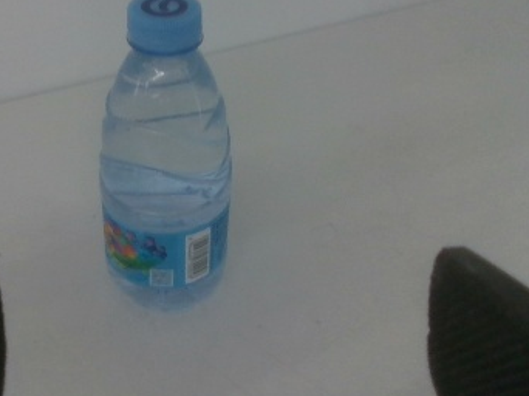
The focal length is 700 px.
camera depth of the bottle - 12.2 inches
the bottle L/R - Left
